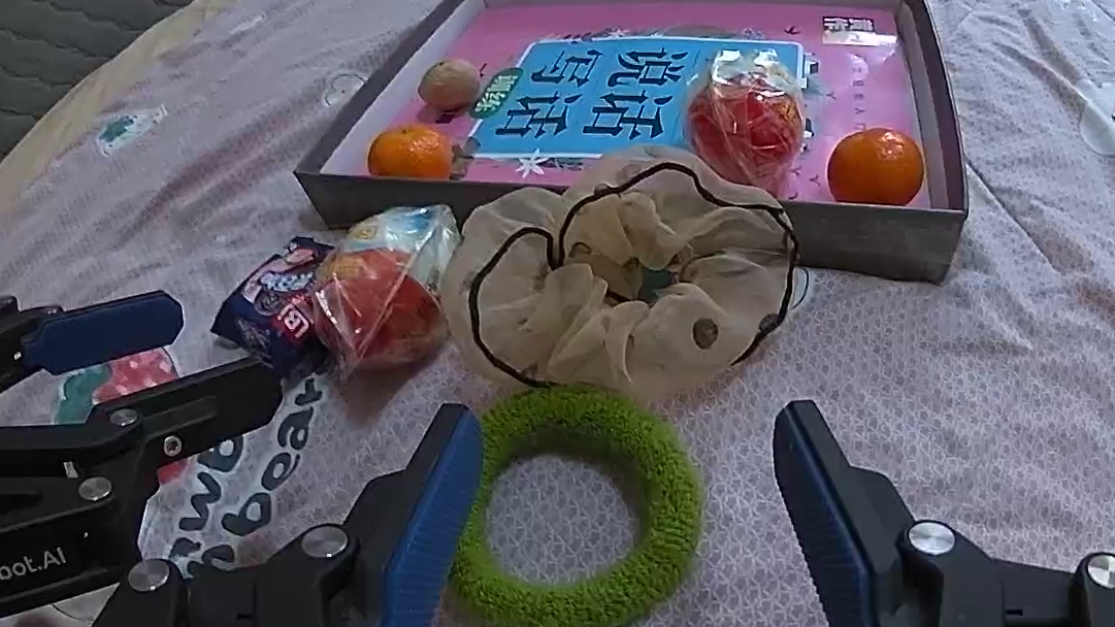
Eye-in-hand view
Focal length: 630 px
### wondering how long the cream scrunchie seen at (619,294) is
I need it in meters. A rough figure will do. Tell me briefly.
Judging from the image, the cream scrunchie seen at (619,294) is about 0.11m long.

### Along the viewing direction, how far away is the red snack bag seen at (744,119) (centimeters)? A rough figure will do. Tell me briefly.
The red snack bag seen at (744,119) lies at roughly 23cm from the camera.

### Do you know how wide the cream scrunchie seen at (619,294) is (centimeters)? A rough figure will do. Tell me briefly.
For the cream scrunchie seen at (619,294), the width is 7cm.

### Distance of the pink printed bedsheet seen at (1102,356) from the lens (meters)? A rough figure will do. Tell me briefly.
The distance from the camera to the pink printed bedsheet seen at (1102,356) is 0.18m.

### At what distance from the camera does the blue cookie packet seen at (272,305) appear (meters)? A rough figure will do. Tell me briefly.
The blue cookie packet seen at (272,305) lies at roughly 0.23m from the camera.

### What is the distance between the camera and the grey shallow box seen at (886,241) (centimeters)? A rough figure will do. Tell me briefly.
The camera is separated from the grey shallow box seen at (886,241) by 22cm.

